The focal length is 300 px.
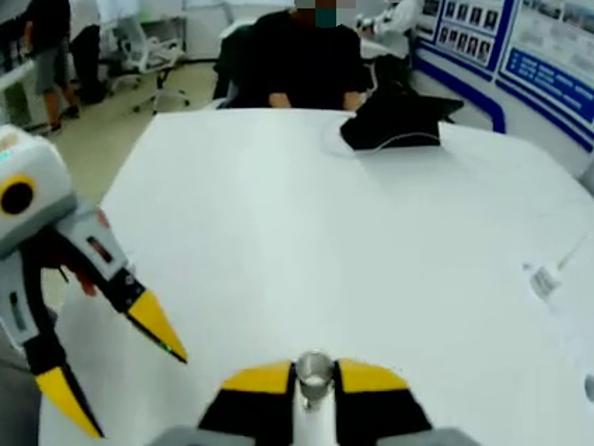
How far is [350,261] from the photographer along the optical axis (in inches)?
12.49

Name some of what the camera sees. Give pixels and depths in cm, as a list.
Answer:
- spring (311, 369): 11.7 cm

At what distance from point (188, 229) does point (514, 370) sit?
0.398 m

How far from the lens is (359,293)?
0.939 feet

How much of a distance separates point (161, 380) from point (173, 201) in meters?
0.235

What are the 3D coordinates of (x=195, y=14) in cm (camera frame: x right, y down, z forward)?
(-150.4, -295.1, 326.3)

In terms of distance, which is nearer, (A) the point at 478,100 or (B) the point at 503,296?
(B) the point at 503,296

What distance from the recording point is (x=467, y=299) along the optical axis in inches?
11.20

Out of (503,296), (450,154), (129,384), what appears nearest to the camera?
(129,384)

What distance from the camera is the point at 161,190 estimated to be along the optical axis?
1.257ft

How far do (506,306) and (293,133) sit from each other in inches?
17.71

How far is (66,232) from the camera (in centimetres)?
14.3

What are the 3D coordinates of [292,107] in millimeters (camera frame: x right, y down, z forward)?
(-22, -417, 1010)

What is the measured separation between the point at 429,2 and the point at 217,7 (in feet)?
9.403

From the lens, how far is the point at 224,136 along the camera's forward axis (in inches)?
19.99

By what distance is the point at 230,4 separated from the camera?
10.599 feet

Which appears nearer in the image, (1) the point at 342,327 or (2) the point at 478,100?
(1) the point at 342,327

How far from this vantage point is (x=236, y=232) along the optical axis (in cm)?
33.6
